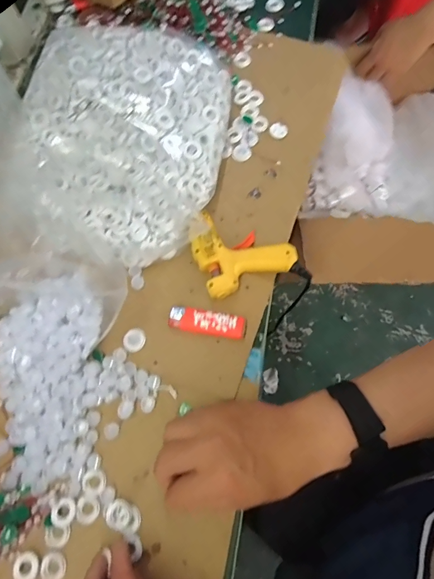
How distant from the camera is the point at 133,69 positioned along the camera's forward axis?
0.443m

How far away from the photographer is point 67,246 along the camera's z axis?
41.4 cm

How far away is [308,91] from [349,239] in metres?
0.312

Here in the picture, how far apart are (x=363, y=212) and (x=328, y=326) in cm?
41.9

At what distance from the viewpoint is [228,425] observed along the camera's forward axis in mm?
323

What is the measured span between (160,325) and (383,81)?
731mm

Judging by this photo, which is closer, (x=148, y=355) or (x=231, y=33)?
(x=148, y=355)

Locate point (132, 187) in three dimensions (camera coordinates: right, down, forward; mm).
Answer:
(-101, -122, 442)

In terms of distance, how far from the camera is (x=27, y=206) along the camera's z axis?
421mm

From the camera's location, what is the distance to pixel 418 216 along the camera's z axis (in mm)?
814

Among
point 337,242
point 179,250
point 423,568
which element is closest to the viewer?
point 423,568

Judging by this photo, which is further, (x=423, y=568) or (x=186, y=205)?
(x=186, y=205)

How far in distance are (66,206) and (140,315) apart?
0.528 feet

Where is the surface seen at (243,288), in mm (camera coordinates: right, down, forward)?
(30, -2, 419)

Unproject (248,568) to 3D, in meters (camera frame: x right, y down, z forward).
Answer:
(0.075, 0.662, 0.874)

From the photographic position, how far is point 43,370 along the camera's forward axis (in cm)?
38.0

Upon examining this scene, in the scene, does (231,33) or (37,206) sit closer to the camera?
(37,206)

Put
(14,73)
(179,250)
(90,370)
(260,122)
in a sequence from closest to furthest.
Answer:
(90,370)
(179,250)
(260,122)
(14,73)

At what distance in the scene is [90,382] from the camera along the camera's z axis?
0.378 metres

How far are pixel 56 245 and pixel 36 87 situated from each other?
210mm

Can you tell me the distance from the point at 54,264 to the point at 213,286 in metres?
0.176

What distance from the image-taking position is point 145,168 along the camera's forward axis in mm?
439

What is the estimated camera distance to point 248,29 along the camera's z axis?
1.765 ft
